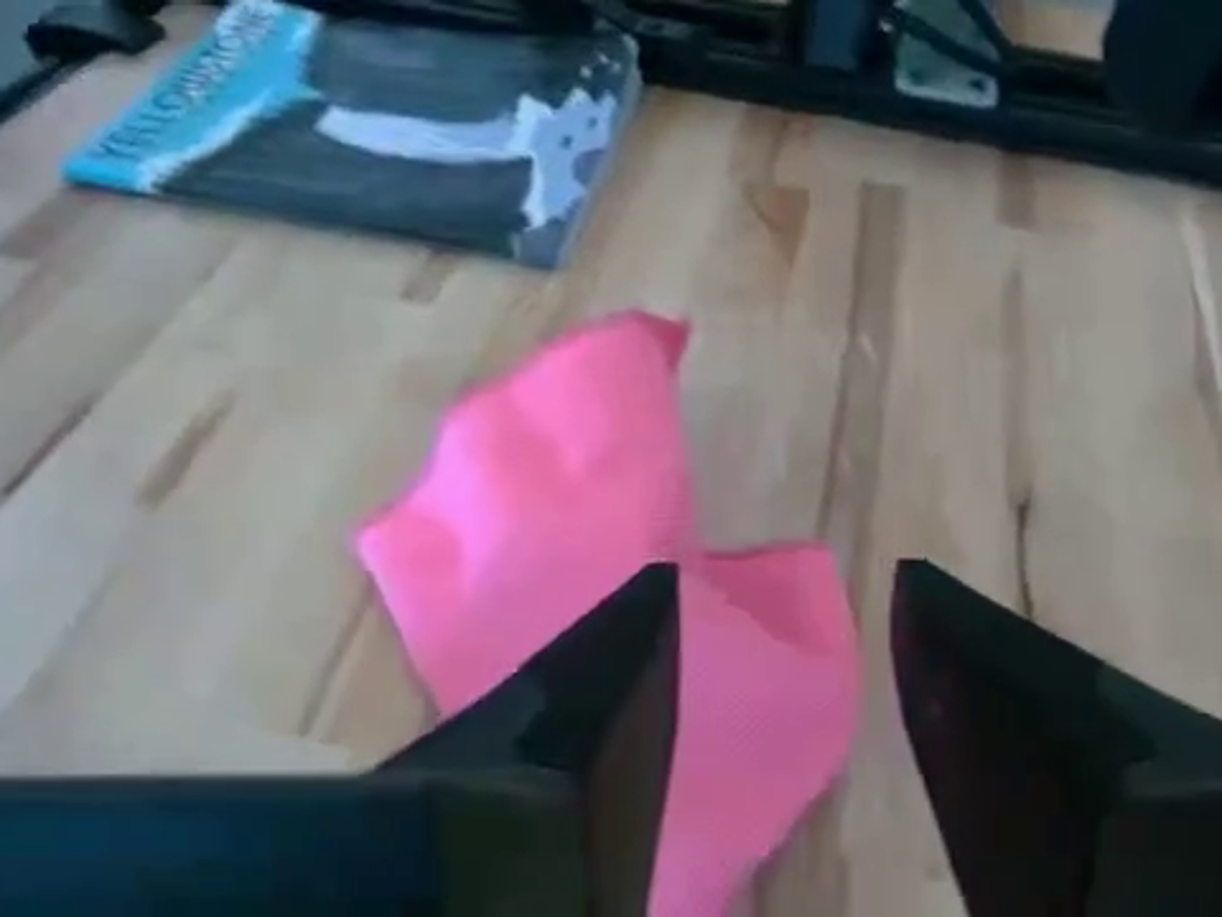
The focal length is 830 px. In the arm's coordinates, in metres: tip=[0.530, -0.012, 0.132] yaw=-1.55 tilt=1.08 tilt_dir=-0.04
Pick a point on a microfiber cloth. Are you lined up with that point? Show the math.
Microfiber cloth: pixel (543, 510)
Going straight down, the gripper lands at: (715, 842)
Gap right in the picture ≈ -0.047 m
Gap up in the picture ≈ 0.075 m
Picture right, in the arm's axes = (cos(yaw), sin(yaw)) = (cos(-1.55), sin(-1.55)) = (0.021, -1.000)
Picture up, in the arm's axes = (-sin(yaw), cos(yaw)) = (1.000, 0.021)
Move = gap right · picture right + gap up · picture up = -0.047 · (0.021, -1.000) + 0.075 · (1.000, 0.021) = (0.074, 0.049) m
New position = tip + move = (0.530, -0.012) + (0.074, 0.049) = (0.604, 0.037) m
Length of the move = √(0.074² + 0.049²) = 0.089 m
Lined up (within 0.02 m)? 0.089 ≥ 0.02, so no
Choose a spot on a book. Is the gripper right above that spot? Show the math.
Book: pixel (355, 128)
Going straight down, the gripper lands at: (715, 842)
Gap right in the picture ≈ -0.167 m
Gap up in the picture ≈ 0.305 m
Picture right, in the arm's axes = (cos(yaw), sin(yaw)) = (cos(-1.55), sin(-1.55)) = (0.021, -1.000)
Picture up, in the arm's axes = (-sin(yaw), cos(yaw)) = (1.000, 0.021)
Move = gap right · picture right + gap up · picture up = -0.167 · (0.021, -1.000) + 0.305 · (1.000, 0.021) = (0.301, 0.173) m
New position = tip + move = (0.530, -0.012) + (0.301, 0.173) = (0.831, 0.161) m
Length of the move = √(0.301² + 0.173²) = 0.347 m
Lined up (within 0.02 m)? 0.347 ≥ 0.02, so no
